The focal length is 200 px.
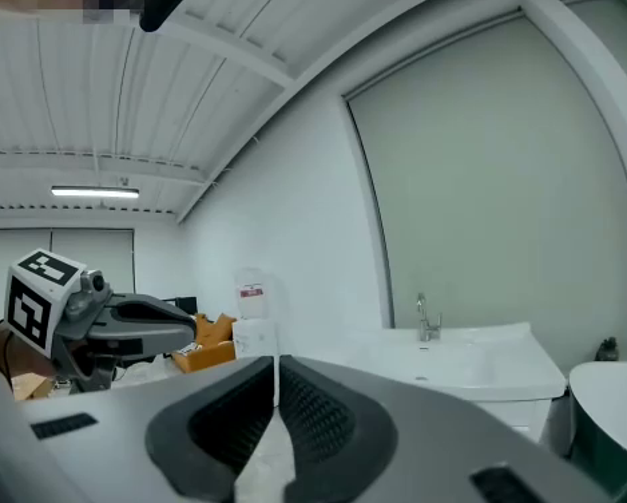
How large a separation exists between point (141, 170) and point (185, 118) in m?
0.987

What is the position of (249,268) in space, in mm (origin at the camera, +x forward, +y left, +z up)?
(1699, 557, -146)

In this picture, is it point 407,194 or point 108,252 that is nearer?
point 407,194

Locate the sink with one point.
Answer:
(472,353)

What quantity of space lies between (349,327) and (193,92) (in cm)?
228.7

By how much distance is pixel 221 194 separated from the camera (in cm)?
256.5

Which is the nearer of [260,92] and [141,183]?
[260,92]

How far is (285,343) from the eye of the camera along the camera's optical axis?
1.666 m

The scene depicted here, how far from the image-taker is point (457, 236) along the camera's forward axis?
103.4 cm

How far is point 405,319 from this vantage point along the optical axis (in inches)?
47.24

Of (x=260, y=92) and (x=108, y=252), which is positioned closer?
(x=260, y=92)

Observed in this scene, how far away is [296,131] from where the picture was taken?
5.317 ft

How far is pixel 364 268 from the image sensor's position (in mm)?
1234

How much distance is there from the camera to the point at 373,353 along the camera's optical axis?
3.476ft

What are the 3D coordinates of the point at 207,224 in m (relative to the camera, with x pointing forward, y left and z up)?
(2.886, 1.643, 0.448)

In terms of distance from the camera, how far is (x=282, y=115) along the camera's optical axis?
68.34 inches

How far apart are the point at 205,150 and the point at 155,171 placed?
2.388 feet

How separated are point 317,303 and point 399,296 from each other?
22.11 inches
